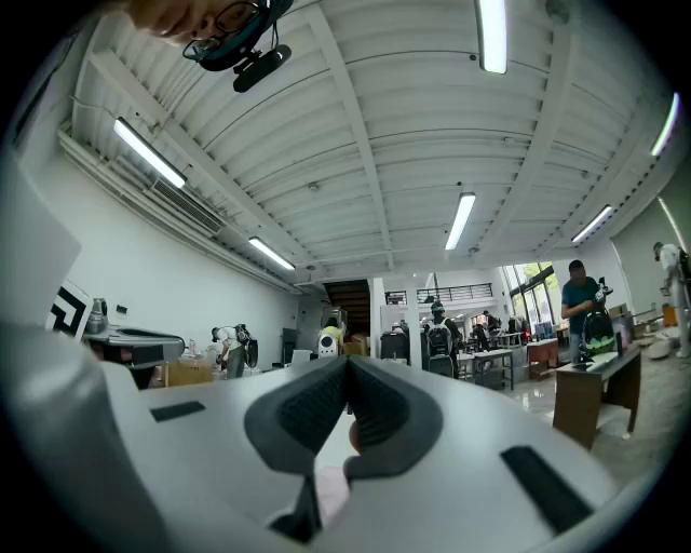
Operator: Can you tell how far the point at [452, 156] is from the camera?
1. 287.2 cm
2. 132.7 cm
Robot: 2. 132.7 cm
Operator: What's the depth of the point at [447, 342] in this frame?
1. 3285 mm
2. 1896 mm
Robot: 2. 1896 mm
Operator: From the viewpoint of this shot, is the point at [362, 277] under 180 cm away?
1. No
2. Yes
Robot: 1. No
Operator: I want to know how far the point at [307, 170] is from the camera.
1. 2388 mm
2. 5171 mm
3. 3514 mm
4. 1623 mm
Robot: 4. 1623 mm
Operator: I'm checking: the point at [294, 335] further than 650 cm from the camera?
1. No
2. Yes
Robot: 1. No
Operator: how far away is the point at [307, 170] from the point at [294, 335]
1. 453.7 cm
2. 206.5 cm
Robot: 1. 453.7 cm
